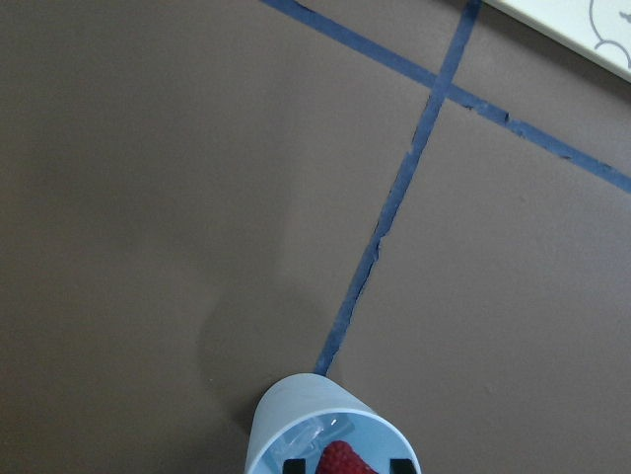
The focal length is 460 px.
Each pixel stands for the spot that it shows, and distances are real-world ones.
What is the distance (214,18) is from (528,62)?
198mm

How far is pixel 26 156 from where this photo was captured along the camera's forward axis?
9.49 inches

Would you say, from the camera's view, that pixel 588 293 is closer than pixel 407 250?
No

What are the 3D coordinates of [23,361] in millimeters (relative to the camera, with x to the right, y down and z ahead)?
(-155, 65, 242)

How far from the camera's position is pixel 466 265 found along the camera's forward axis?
29.0cm

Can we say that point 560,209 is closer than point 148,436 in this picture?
No

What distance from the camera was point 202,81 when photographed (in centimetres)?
25.7

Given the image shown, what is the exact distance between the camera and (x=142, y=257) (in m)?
0.253

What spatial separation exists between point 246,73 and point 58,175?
0.116 metres

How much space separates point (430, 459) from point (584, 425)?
0.112 metres

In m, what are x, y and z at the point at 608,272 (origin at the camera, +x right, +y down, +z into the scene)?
(0.198, 0.022, 0.309)

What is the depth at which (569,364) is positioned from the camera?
1.000 feet

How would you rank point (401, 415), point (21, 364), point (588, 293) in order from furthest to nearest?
point (588, 293) > point (401, 415) > point (21, 364)

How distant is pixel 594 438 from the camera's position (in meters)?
0.310

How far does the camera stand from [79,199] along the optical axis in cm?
24.6

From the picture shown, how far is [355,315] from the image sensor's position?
0.907 ft

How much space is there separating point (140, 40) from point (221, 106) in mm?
55

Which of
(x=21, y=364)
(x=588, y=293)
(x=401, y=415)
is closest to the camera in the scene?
(x=21, y=364)

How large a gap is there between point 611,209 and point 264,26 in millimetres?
255

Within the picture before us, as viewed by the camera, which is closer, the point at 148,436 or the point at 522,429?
the point at 148,436

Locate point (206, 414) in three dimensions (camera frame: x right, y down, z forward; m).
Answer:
(-0.062, 0.099, 0.261)

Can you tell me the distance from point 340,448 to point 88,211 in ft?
0.587

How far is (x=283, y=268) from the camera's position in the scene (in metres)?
0.268
